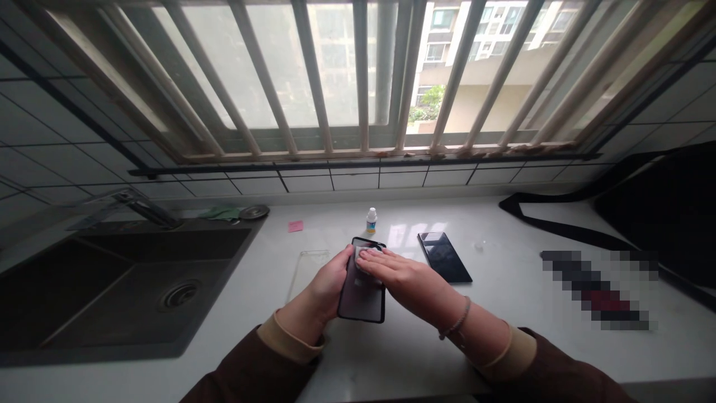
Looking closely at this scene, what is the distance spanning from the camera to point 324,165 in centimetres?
52.2

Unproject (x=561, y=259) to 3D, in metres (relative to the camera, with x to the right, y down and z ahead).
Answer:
(0.428, 0.165, 0.388)

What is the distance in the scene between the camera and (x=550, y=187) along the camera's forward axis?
2.030 ft

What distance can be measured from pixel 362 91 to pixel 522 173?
1.988ft

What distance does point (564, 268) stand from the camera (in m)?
0.382

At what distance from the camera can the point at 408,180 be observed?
1.909ft

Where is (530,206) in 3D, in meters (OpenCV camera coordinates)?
(0.499, 0.018, 0.535)

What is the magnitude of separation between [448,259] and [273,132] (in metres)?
0.593

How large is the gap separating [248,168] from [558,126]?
87.9 centimetres

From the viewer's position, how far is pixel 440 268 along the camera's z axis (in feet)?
1.293

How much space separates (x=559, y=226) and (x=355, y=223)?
626mm

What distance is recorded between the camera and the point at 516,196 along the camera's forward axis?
0.622 meters

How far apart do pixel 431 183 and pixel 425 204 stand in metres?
0.098

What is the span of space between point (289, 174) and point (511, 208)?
715mm

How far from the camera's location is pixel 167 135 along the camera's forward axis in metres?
0.451

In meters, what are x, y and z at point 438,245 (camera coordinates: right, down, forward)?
(0.186, 0.143, 0.444)

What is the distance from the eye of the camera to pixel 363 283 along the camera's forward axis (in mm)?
301

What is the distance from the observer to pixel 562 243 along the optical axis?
1.452ft
